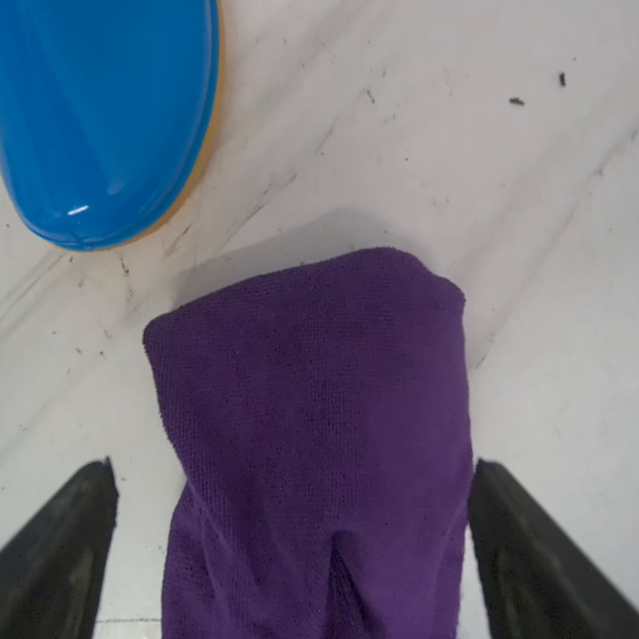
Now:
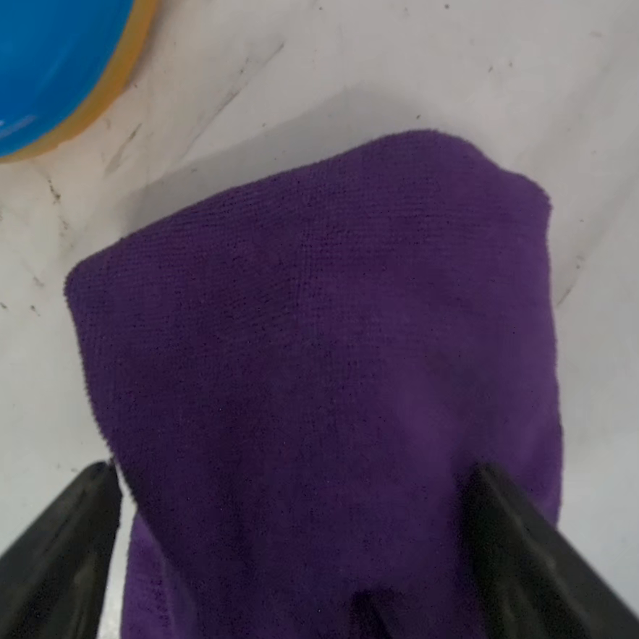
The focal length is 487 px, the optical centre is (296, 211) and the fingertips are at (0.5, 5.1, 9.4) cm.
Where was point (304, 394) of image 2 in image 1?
[307, 417]
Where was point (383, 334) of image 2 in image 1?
[359, 379]
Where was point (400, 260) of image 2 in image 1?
[370, 330]
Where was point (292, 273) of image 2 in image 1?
[301, 336]
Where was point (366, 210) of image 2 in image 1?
[349, 297]
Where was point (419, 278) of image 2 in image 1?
[384, 344]
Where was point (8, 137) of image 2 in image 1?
[116, 235]
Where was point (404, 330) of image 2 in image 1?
[374, 376]
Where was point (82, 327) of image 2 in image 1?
[157, 366]
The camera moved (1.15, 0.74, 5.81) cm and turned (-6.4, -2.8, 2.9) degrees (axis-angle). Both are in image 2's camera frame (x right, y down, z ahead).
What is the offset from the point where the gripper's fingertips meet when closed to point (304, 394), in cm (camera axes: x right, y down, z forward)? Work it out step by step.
Same point in image 1: (307, 417)
Lens distortion: small, but non-square pixels can throw off triangulation
Depth by eye ≈ 8.8 cm
Right of the camera ≈ 0.1 cm
Down from the camera ≈ 3.1 cm
From the fingertips = (right, down, depth) - fingertips = (0.1, 3.1, 8.8) - (0.5, 5.1, 9.4) = (-0.4, -2.0, -0.6) cm
Would closing now pinch that exact spot? no
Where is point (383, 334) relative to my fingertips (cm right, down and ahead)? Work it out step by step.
Same point in image 1: (359, 379)
Lens distortion: small, but non-square pixels can throw off triangulation
Depth by eye ≈ 9.0 cm
Right of the camera ≈ 1.6 cm
Down from the camera ≈ 2.1 cm
From the fingertips = (right, down, depth) - fingertips = (1.6, 2.1, 9.0) - (0.5, 5.1, 9.4) = (1.1, -3.0, -0.4) cm
Would closing now pinch that exact spot? no
